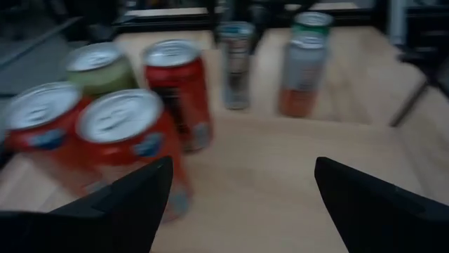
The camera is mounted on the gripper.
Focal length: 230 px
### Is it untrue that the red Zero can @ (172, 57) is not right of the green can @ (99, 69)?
yes

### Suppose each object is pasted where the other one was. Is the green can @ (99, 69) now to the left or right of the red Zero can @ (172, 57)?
right

